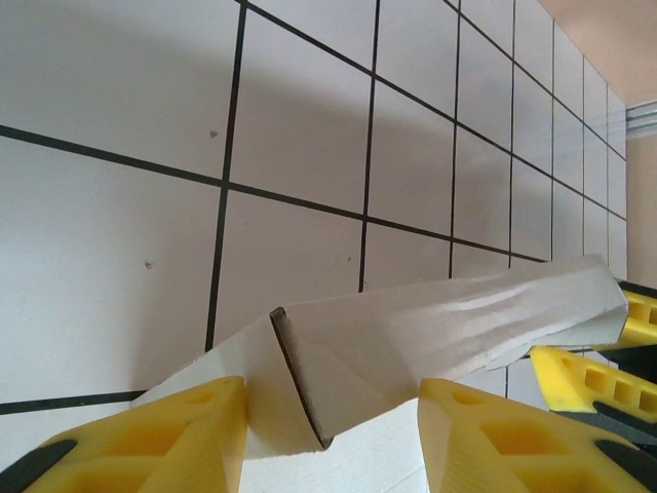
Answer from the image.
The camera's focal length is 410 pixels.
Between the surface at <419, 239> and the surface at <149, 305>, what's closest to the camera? surface at <149, 305>
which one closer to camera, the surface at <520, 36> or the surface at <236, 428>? surface at <236, 428>
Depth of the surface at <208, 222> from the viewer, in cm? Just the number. 19.8
